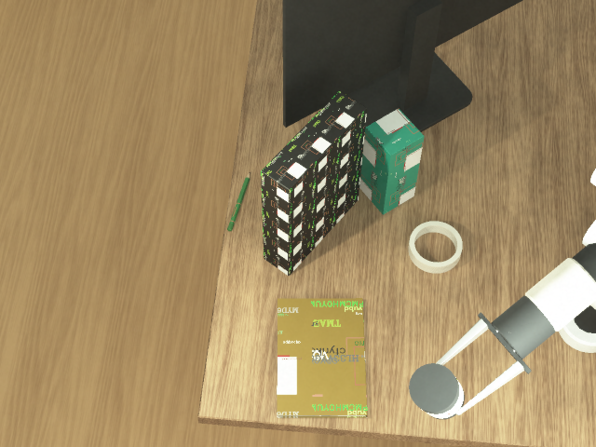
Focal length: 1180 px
[request] Camera-to-pencil located at (238, 203) range? Give it in metres. Roughly is fine. Leave out the unit.
[reply] 2.2
[request] Depth reading at the bottle located at (436, 391)? Give it in metres. Roughly is fine. Leave out the unit.
[reply] 1.5
[request] is pixel (236, 206) closer than 1 meter to the camera
Reply YES or NO.
[reply] NO
[request] Between pixel (344, 158) and pixel (96, 155), which is at greater depth?
[reply] pixel (96, 155)
[request] What depth does the camera see the box located at (312, 182) at? Give it in metres. Roughly is fine. Leave out the unit.
[reply] 1.9
[request] what is distance of pixel (97, 289) to the camera
Give it in metres. Roughly is fine. Leave out the unit.
[reply] 3.0
[request] What's the depth to pixel (479, 12)? Give it in metres. Roughly is fine. Leave out the unit.
[reply] 2.2
